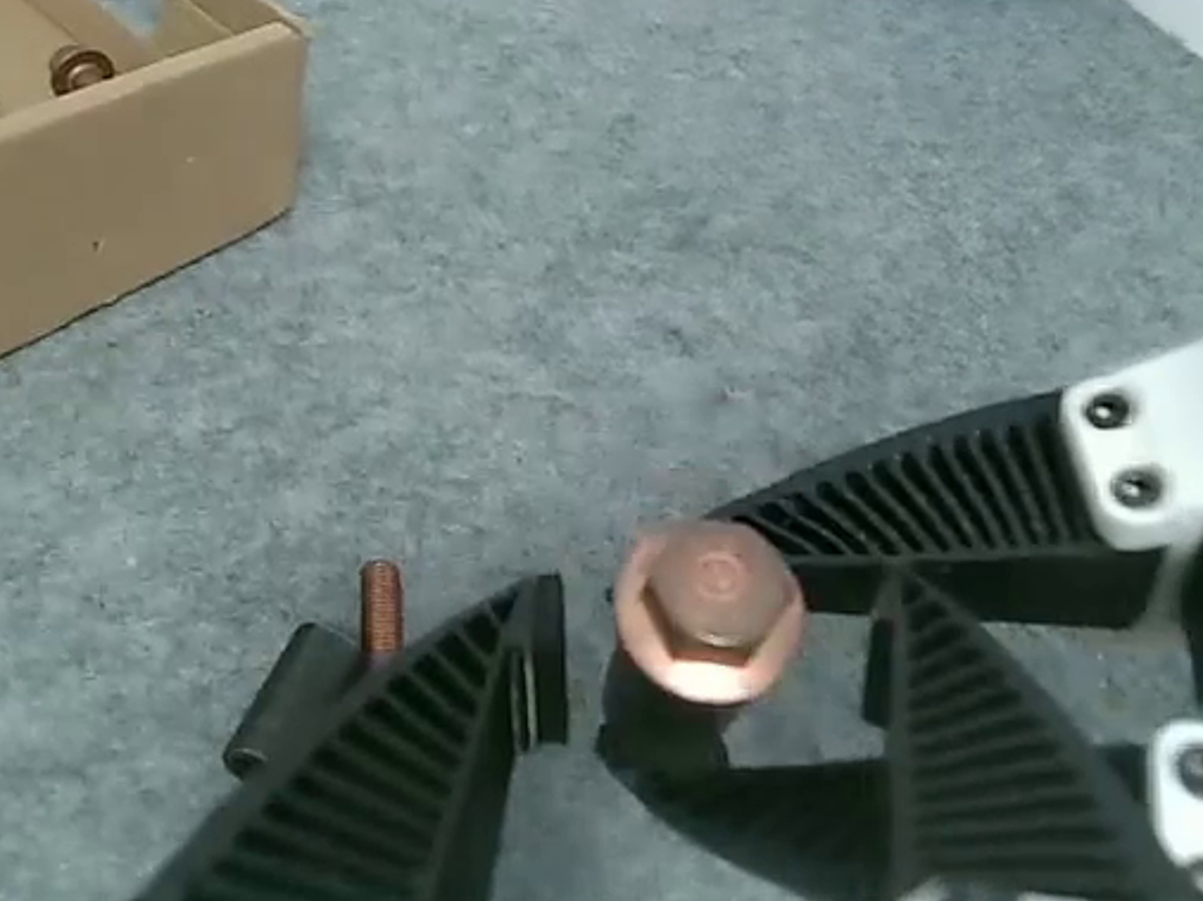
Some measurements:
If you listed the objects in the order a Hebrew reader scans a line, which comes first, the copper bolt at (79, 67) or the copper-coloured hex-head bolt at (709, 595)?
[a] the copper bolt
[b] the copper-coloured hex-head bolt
[b] the copper-coloured hex-head bolt
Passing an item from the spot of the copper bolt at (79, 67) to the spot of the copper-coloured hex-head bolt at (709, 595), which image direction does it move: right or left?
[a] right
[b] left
[a] right
